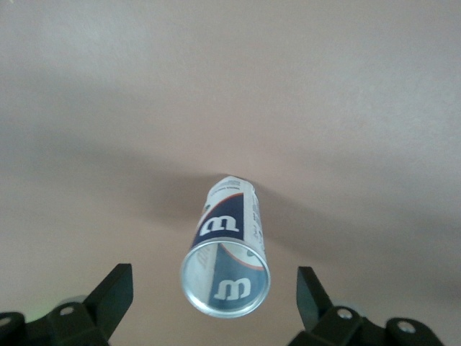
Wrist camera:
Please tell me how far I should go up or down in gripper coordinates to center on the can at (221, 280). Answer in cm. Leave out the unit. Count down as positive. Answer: 4.2
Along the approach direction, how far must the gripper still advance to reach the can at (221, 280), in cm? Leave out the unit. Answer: 8.8
